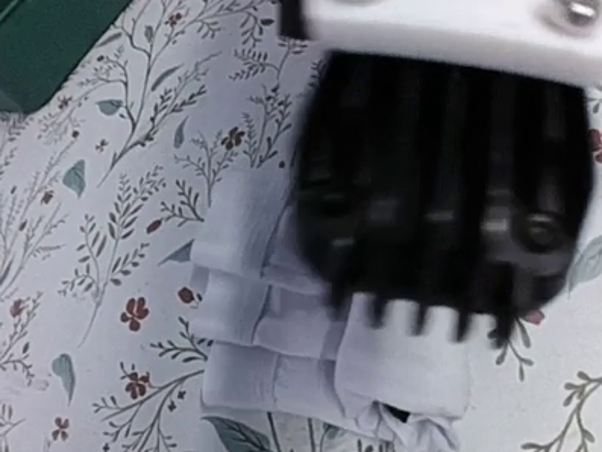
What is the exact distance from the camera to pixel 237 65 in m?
0.307

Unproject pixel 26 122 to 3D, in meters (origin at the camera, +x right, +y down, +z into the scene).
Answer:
(-0.224, -0.085, 0.377)

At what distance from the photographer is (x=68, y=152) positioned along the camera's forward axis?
1.073ft

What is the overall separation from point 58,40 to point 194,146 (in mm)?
191

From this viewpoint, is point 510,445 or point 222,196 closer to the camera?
point 510,445

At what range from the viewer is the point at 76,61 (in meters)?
0.388

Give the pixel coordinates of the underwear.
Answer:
[299, 340]

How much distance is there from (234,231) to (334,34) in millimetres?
149

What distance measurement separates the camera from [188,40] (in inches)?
13.62

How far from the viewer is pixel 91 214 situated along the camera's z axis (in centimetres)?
28.4

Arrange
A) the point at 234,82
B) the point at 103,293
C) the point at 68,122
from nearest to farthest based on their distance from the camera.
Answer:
the point at 103,293 < the point at 234,82 < the point at 68,122

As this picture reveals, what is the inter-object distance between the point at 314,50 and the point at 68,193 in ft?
0.570

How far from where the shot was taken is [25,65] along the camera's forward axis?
346 mm

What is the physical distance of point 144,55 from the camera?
0.357m

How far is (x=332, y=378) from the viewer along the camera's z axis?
0.177 m

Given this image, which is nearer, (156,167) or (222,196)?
(222,196)

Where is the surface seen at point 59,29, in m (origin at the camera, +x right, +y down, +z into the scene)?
(-0.193, -0.156, 0.363)

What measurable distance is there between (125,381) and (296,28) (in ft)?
0.565
